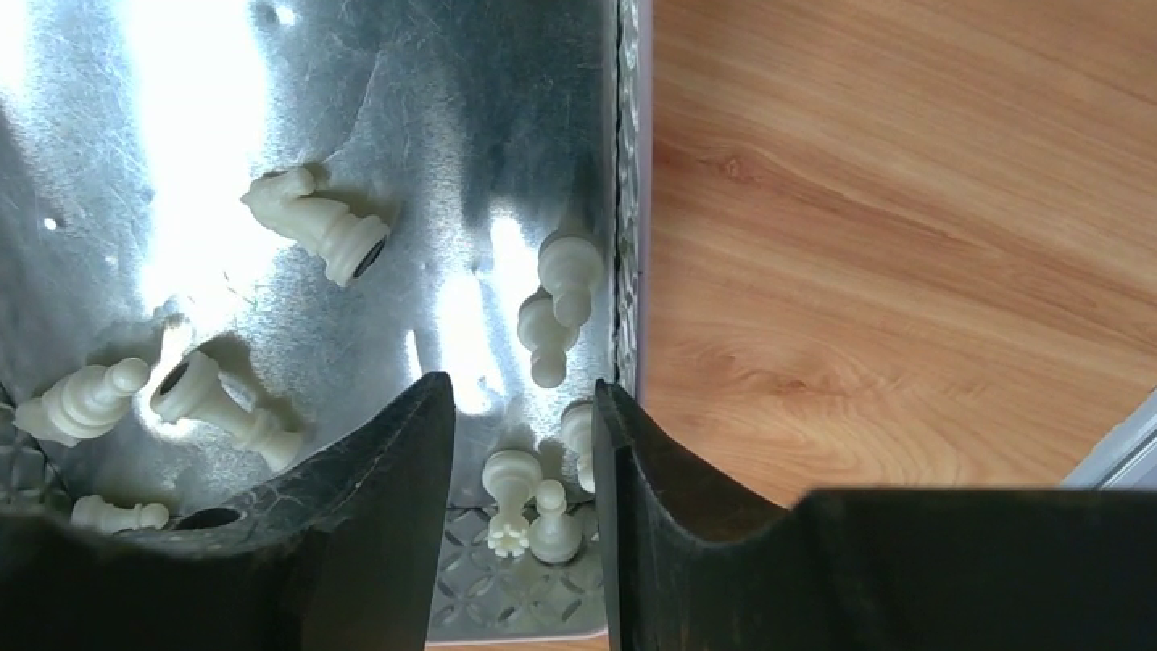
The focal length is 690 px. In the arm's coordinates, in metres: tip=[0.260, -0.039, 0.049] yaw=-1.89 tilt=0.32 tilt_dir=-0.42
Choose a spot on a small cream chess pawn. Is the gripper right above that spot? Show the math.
Small cream chess pawn: pixel (78, 411)
Where the gripper would land: (521, 321)
Offset right in the picture ≈ -0.116 m
Offset up in the picture ≈ -0.022 m
Picture right, in the arm's axes = (cos(yaw), sin(yaw)) = (cos(-1.89), sin(-1.89)) = (-0.314, -0.949)
Picture up, in the arm's axes = (-sin(yaw), cos(yaw)) = (0.949, -0.314)
Move = offset right · picture right + offset up · picture up = -0.116 · (-0.314, -0.949) + (-0.022) · (0.949, -0.314) = (0.016, 0.117) m
New position = tip + move = (0.260, -0.039) + (0.016, 0.117) = (0.276, 0.078) m
Length of the move = √(0.016² + 0.117²) = 0.118 m
Lined up (within 0.02 m)? 0.118 ≥ 0.02, so no
